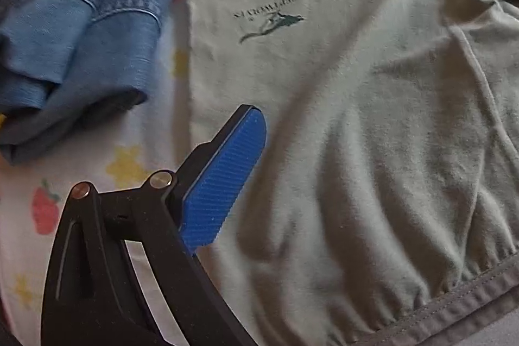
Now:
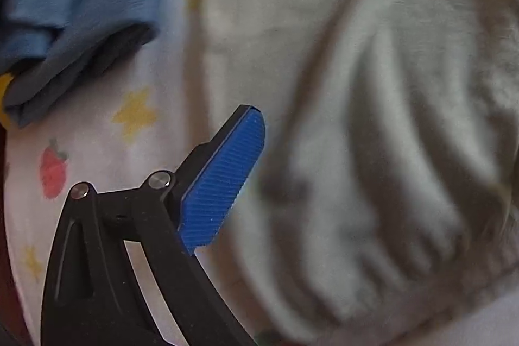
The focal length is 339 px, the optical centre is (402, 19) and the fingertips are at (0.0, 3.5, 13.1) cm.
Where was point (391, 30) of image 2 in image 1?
[359, 109]
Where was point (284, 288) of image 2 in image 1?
[263, 331]
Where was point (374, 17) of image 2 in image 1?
[344, 96]
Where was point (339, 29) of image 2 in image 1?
[312, 106]
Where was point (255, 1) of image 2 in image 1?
[236, 74]
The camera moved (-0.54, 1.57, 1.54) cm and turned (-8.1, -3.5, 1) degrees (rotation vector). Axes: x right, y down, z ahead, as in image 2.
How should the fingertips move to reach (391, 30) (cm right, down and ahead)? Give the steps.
In image 1: (359, 109)
Lens distortion: too large to triangulate
Depth by eye ≈ 14.6 cm
Right of the camera = (x - centre x) · depth / focal length = (391 - 402) · 14.6 / 339 = -0.5 cm
Down from the camera = (y - centre y) · depth / focal length = (30 - 19) · 14.6 / 339 = 0.5 cm
Offset = (right, down, depth) - fingertips = (-0.5, 0.5, 14.6) - (0.0, 3.5, 13.1) = (-0.5, -3.0, 1.5) cm
Would the fingertips close on that exact spot? no
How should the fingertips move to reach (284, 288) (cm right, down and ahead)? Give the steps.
In image 1: (263, 331)
Lens distortion: too large to triangulate
Depth by eye ≈ 8.3 cm
Right of the camera ≈ -4.1 cm
Down from the camera ≈ 9.2 cm
Offset = (right, down, depth) - fingertips = (-4.1, 9.2, 8.3) - (0.0, 3.5, 13.1) = (-4.1, 5.7, -4.8) cm
Would the fingertips close on that exact spot? no
